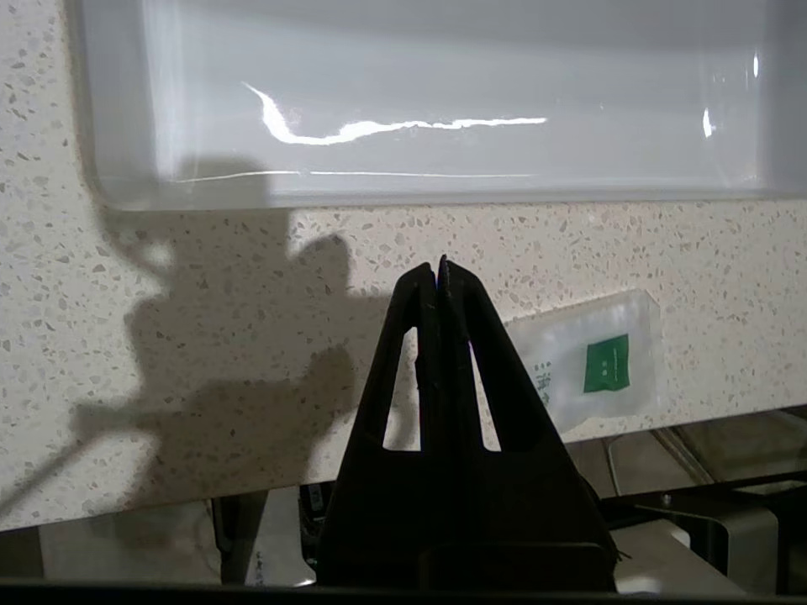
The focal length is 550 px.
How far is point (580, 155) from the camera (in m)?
0.390
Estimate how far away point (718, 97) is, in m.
0.408
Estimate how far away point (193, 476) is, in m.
0.258
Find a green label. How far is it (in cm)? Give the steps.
Position in the image: (605, 354)
Opposite edges: (605, 341), (606, 390)
Apparent size = √((606 - 605)² + (390 - 341)²) = 49 px
Real size ≈ 2.7 cm
Depth = focal length × real size / apparent size = 550 × 2.7 / 49 = 30.3 cm
